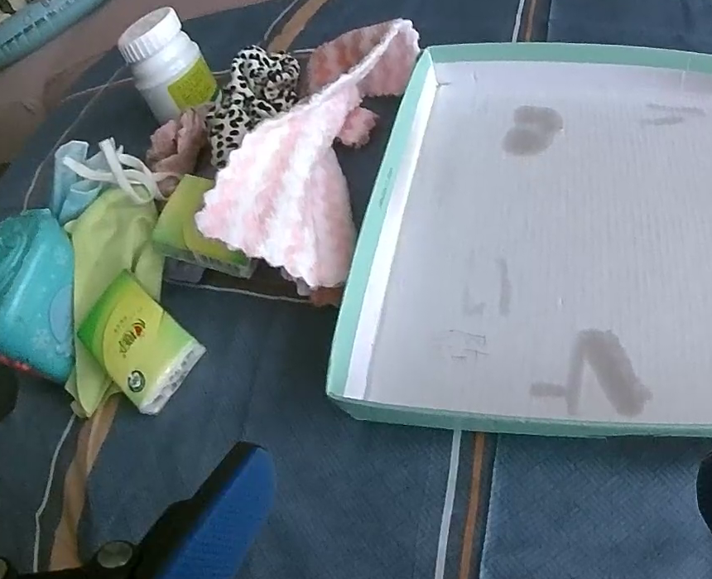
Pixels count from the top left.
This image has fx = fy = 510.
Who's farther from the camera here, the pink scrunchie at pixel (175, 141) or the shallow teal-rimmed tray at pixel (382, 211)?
The pink scrunchie is further away.

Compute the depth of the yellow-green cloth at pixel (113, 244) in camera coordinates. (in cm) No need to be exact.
Roughly 29 cm from the viewpoint.

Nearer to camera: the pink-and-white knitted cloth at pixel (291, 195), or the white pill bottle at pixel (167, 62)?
The closer one is the pink-and-white knitted cloth.

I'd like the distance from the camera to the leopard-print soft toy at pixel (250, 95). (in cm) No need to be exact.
The depth is 30 cm.

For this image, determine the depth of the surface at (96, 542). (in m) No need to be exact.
About 0.22 m from the camera.

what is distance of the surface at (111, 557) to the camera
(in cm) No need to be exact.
Close to 7 cm.

